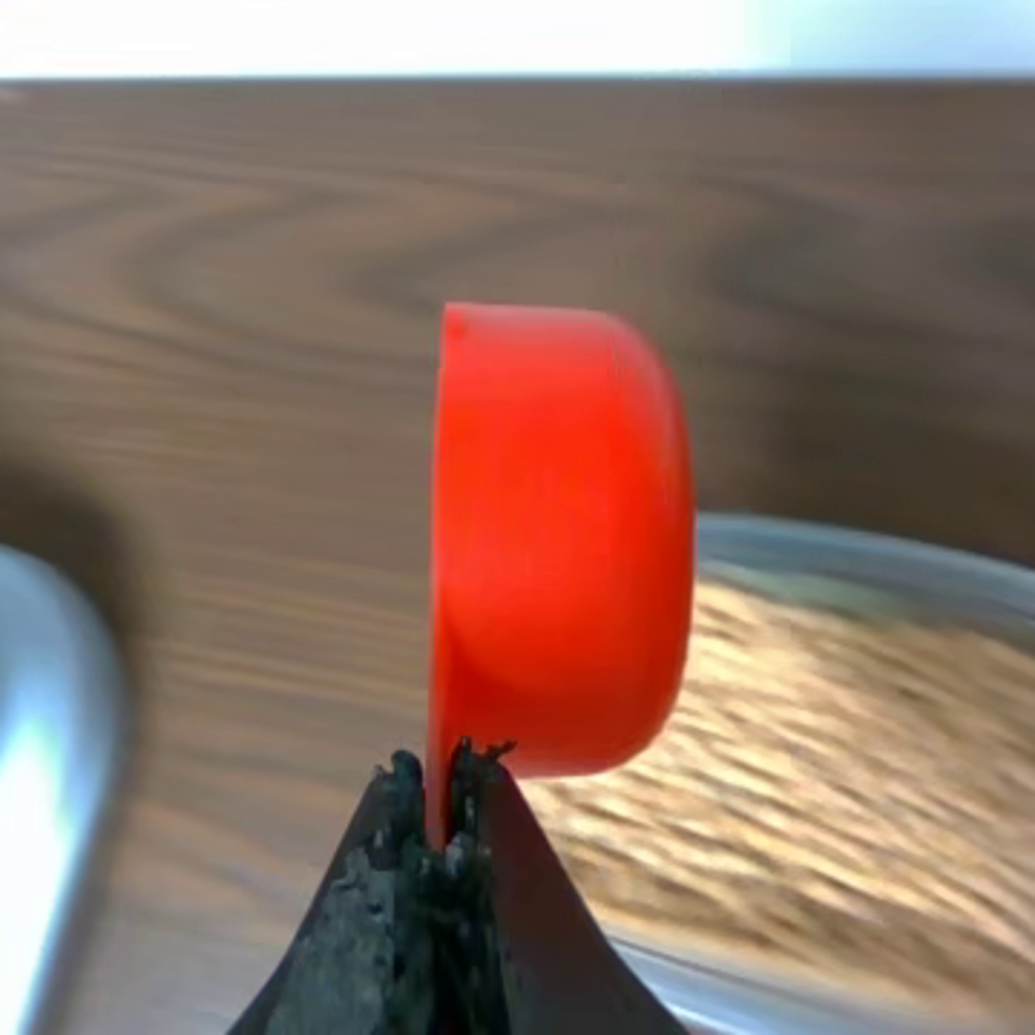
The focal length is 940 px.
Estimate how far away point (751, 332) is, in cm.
33.6
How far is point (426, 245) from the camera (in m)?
0.377
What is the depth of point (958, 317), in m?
0.322
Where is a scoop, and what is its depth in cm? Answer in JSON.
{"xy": [567, 513], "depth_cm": 9.4}
